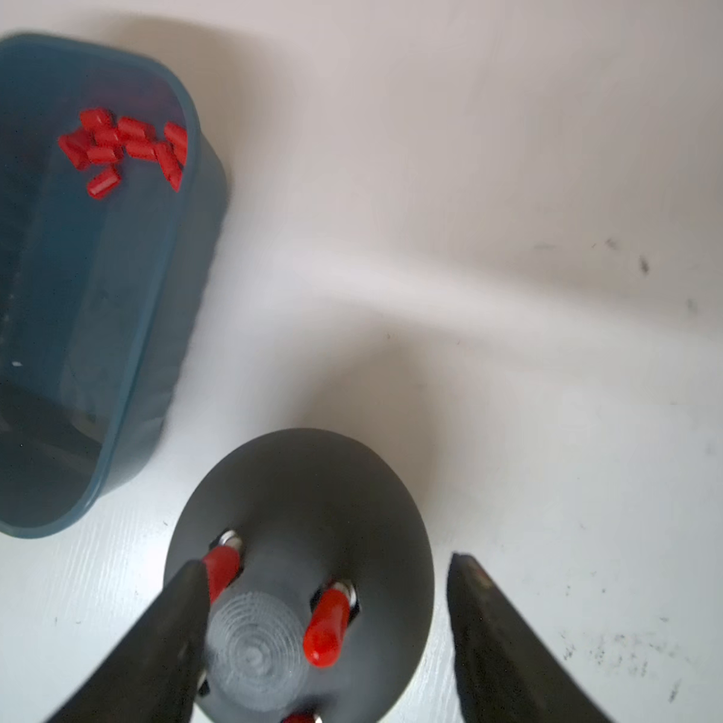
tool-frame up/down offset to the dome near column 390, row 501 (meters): down by 0.036
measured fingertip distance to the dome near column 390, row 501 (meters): 0.075
